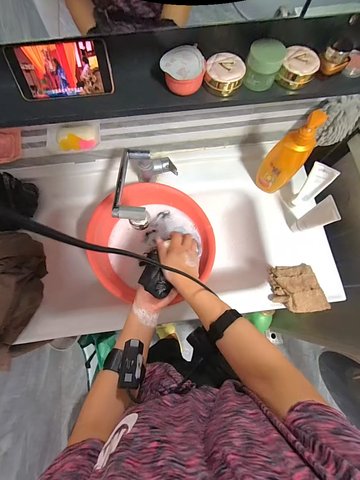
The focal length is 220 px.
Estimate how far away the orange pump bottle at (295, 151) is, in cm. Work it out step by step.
Opposite edges: (325, 112), (259, 189)
Real span parallel to the image plane ≈ 25.6 cm
Span in the image = √((325 - 259)² + (189 - 112)²) = 101 px
Distance = focal length · real span / span in the image = 220 · 25.6 / 101 = 55.8 cm
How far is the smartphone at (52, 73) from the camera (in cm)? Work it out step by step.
Opposite edges: (11, 72), (109, 63)
Real span parallel to the image plane ≈ 17.3 cm
Span in the image = √((109 - 11)² + (72 - 63)²) = 98 px
Distance = focal length · real span / span in the image = 220 · 17.3 / 98 = 38.8 cm
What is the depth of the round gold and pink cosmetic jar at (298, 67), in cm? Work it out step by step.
Opposite edges: (307, 47), (290, 90)
Real span parallel to the image plane ≈ 8.8 cm
Span in the image = √((307 - 290)² + (90 - 47)²) = 46 px
Distance = focal length · real span / span in the image = 220 · 8.8 / 46 = 42.1 cm
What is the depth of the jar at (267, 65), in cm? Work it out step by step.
Opposite edges: (272, 38), (252, 90)
Real span parallel to the image plane ≈ 10.1 cm
Span in the image = √((272 - 252)² + (90 - 38)²) = 56 px
Distance = focal length · real span / span in the image = 220 · 10.1 / 56 = 39.7 cm
